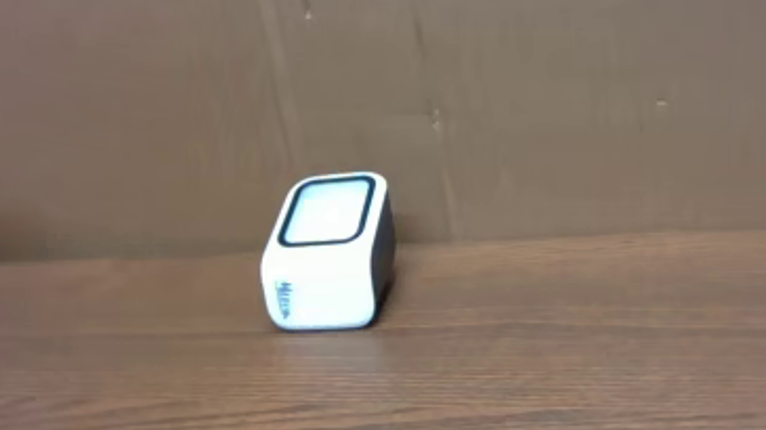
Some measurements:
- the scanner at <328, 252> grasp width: 10.3 cm
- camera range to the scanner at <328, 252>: 52.3 cm
